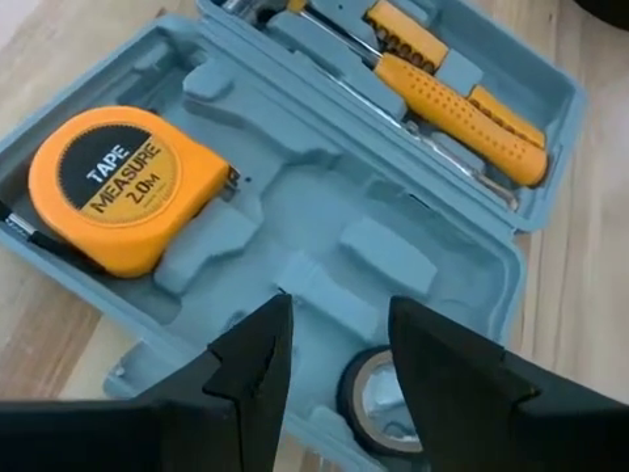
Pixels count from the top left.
Please tell me the depth of point 159,312 as seen from the camera. A rough figure will do.
16 cm

Which has more distance from the camera: point 355,397 or point 476,76?
Point 476,76

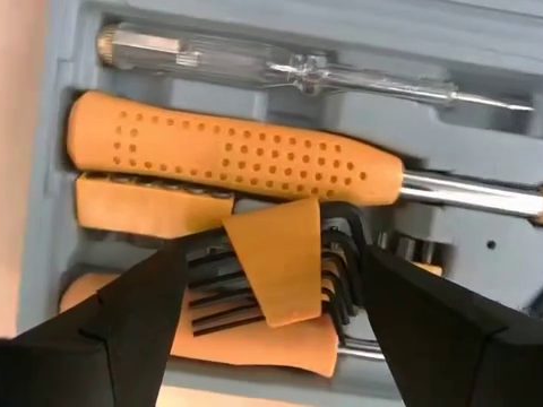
Please tell me the depth of point 445,339 as seen from the camera. A rough figure will do.
7 cm

